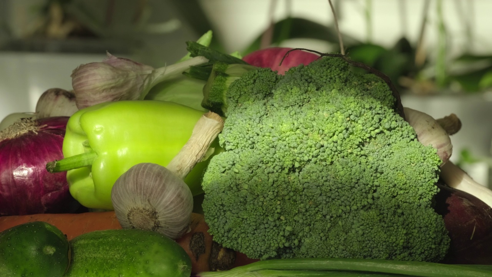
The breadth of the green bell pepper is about seven centimetres.
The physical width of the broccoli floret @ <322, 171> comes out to fifteen centimetres.
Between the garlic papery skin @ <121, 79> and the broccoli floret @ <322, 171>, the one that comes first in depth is the broccoli floret.
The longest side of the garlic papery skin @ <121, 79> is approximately ten centimetres.
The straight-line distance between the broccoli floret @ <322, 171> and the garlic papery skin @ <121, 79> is sixteen centimetres.
